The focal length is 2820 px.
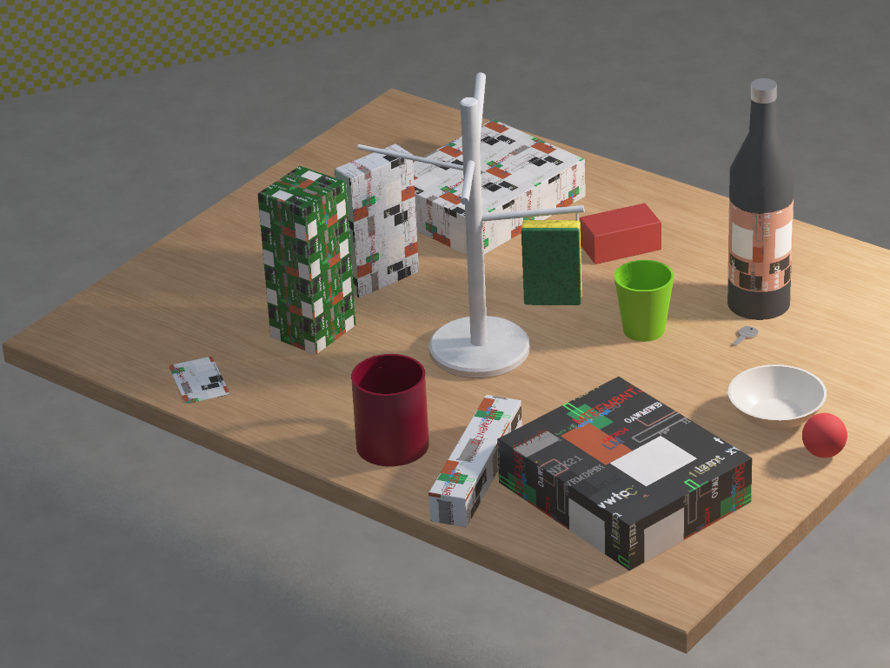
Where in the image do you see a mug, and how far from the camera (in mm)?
(390, 410), 3140 mm

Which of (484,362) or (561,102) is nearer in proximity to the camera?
(484,362)

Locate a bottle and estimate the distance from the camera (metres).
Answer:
(760, 215), 3.322 metres

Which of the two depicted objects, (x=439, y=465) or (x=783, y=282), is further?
(x=783, y=282)

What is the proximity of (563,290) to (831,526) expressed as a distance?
1.261 m

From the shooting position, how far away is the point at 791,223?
3356 mm

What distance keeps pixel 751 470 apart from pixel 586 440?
0.603 feet

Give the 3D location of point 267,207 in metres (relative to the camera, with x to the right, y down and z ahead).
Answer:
(-0.208, -0.148, 3.306)

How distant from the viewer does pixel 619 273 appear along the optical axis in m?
3.367

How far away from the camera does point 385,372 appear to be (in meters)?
3.209

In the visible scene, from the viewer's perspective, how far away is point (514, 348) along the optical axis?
3348 millimetres

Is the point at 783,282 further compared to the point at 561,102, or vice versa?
the point at 561,102

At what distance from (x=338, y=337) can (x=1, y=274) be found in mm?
1862

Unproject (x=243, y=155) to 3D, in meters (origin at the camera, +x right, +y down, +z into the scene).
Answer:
(-0.390, -0.346, 5.467)

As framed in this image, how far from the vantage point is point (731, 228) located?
336.2 centimetres

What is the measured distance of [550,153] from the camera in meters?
3.647

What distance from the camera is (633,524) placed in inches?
117.15

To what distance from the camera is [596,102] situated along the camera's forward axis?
18.329 feet

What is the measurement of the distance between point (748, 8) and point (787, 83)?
13.25 inches
